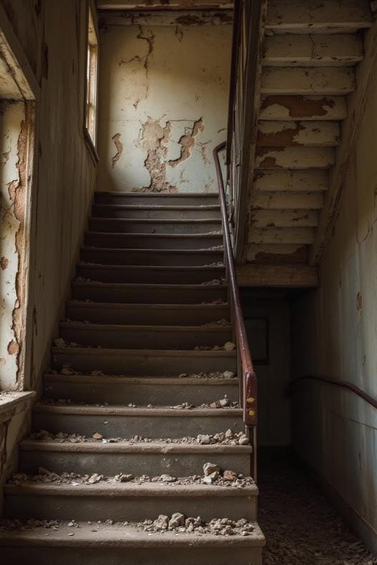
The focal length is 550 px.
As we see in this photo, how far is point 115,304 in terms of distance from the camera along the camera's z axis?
4.33m

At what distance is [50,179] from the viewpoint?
12.0 ft

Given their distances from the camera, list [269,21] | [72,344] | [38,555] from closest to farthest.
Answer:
1. [38,555]
2. [269,21]
3. [72,344]

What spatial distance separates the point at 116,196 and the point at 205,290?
83.6 inches

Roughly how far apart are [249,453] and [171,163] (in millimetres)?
4410

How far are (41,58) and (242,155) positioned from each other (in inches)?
59.8

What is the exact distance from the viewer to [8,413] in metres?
2.70

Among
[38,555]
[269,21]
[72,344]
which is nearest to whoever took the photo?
[38,555]

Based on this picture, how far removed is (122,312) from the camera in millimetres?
4343

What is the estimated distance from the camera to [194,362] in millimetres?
3865

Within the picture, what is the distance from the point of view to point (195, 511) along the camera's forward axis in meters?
2.87

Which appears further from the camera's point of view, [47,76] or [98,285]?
[98,285]

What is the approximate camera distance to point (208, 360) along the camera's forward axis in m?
3.87

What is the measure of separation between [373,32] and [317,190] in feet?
4.32

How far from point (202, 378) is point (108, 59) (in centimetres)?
470

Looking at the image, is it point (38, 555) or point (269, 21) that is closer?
point (38, 555)

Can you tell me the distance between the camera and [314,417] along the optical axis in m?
5.25

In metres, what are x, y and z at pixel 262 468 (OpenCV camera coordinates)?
(0.75, 1.90, 5.67)

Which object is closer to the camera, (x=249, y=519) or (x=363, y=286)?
(x=249, y=519)

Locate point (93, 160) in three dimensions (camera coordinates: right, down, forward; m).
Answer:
(-0.99, -1.27, 5.78)

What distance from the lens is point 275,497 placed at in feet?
15.2

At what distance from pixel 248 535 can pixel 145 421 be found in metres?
0.93

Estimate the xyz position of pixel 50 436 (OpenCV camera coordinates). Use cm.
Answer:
(-81, 90, 324)
